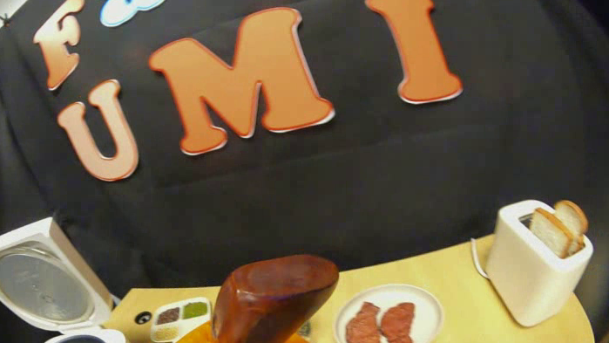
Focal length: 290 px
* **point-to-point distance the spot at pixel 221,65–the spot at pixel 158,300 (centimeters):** 73.6
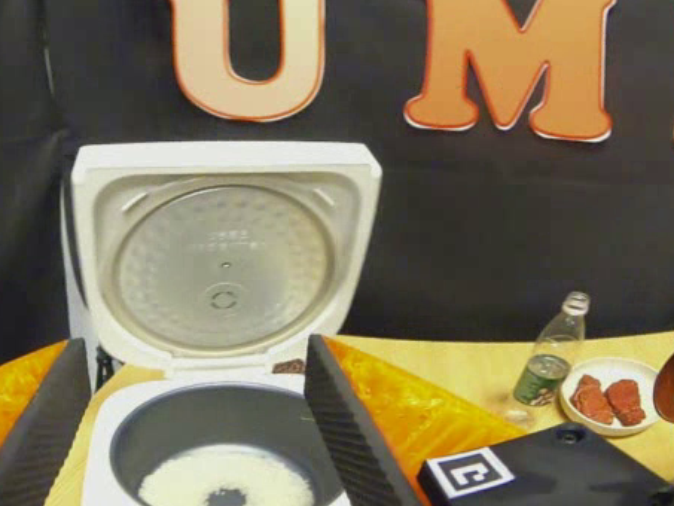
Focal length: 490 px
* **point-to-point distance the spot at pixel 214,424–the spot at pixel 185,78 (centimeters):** 68.1
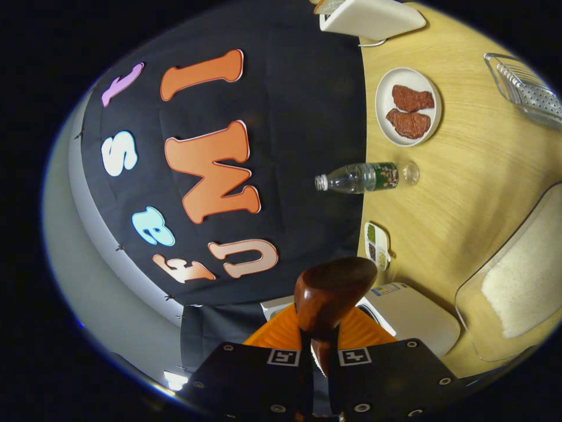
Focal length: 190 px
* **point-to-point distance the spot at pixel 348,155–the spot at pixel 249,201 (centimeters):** 39.6
